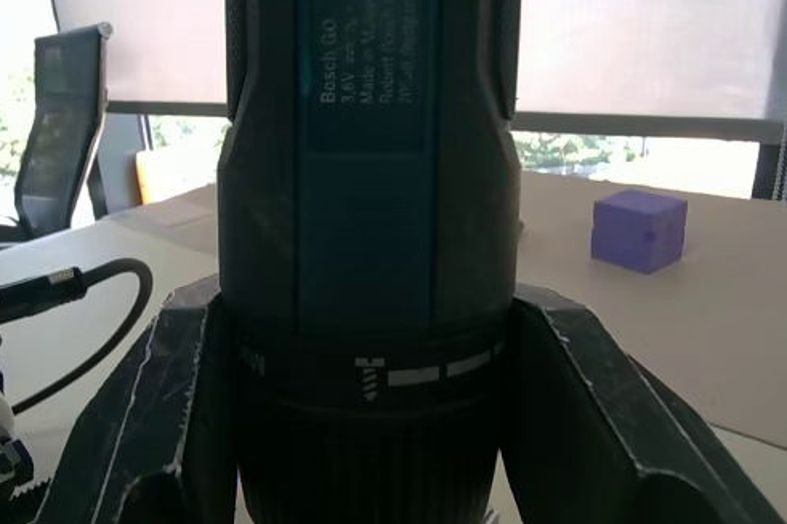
The block at (638, 234) is roughly 6.9 centimeters across.
The block at (638, 234) appears at a camera distance of 47.4 centimeters.
